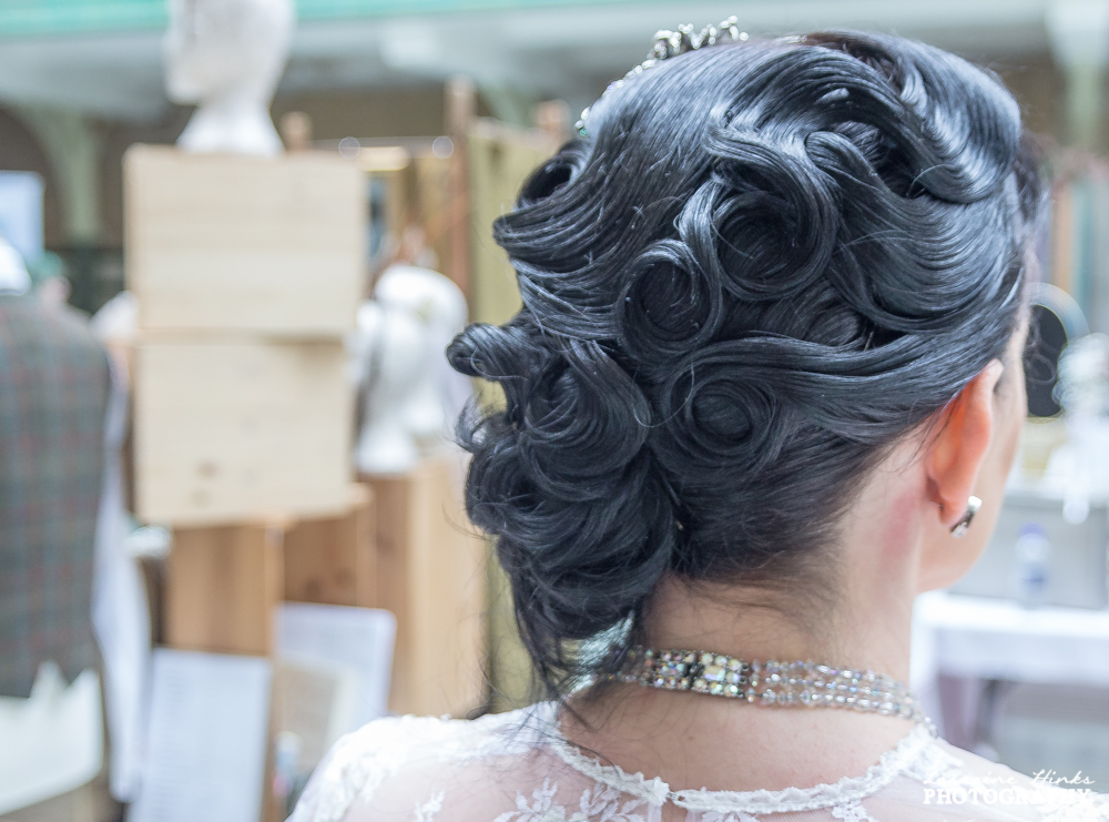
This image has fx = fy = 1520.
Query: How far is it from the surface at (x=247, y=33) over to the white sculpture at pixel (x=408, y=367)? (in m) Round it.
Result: 0.5
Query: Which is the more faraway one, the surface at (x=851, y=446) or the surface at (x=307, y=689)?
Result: surface at (x=307, y=689)
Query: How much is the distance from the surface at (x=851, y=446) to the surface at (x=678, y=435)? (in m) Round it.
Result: 0.1
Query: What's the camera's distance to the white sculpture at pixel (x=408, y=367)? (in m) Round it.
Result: 2.0
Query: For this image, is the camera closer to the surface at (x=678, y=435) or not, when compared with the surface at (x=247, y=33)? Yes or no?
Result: Yes.
